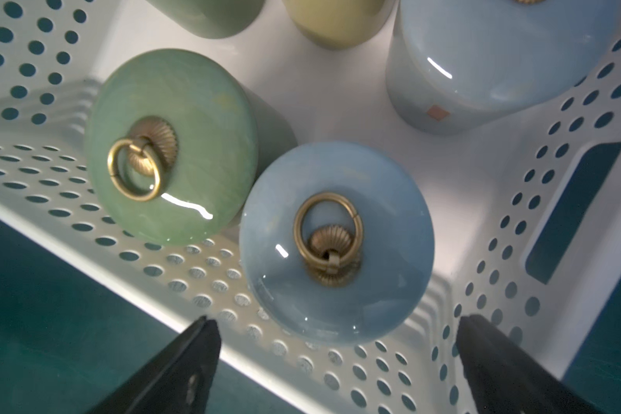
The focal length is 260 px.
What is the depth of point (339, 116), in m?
0.188
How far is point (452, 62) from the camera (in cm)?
10.1
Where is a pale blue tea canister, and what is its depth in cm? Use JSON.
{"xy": [337, 236], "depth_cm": 9.0}
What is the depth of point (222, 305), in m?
0.129
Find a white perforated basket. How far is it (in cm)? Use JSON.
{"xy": [392, 384], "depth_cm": 13.7}
